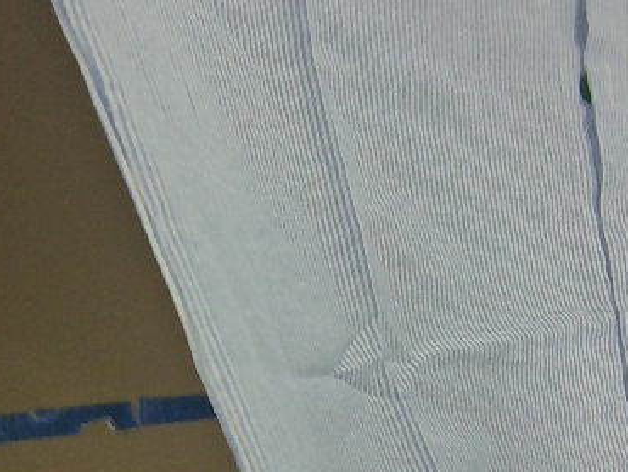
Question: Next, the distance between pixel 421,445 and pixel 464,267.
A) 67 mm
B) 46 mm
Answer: A) 67 mm

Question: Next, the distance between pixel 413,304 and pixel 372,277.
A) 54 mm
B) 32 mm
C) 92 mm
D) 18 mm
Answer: D) 18 mm

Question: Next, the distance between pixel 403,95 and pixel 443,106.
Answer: 17 mm

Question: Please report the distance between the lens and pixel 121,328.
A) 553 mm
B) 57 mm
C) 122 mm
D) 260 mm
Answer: D) 260 mm

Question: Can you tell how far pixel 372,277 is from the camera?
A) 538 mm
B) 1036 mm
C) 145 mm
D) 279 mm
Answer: D) 279 mm

